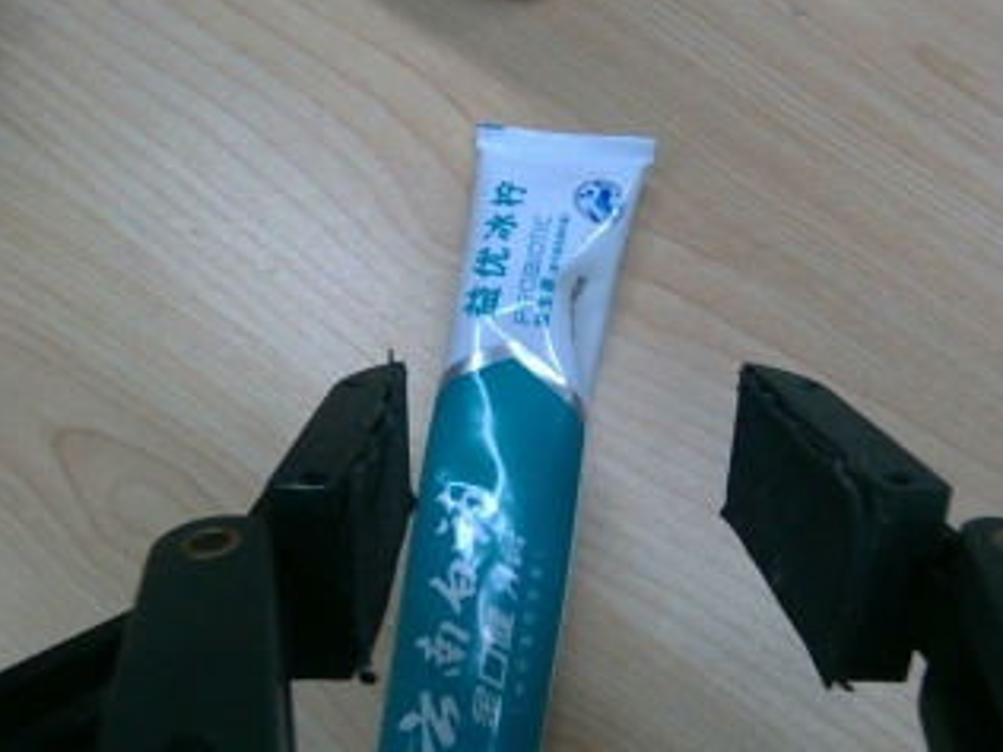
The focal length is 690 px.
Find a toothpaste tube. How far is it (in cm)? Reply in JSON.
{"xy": [557, 179], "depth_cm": 16.8}
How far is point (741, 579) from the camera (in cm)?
16.0
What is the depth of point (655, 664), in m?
0.154
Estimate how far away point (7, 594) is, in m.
0.153
